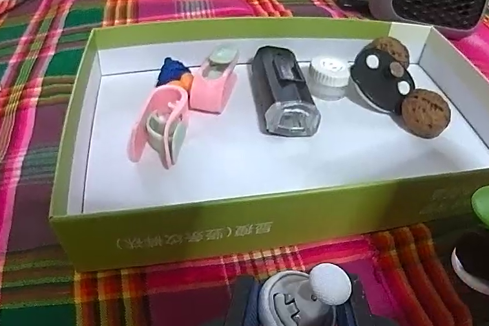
<question>If the robot grabbed at the view's centre and missed the white ball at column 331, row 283, on which side of the white ball did that attempt land, right or left?</question>
<answer>left</answer>
<question>If the white ball is the target, which direction of camera turn would worsen the aim, right or left?</question>
<answer>left</answer>
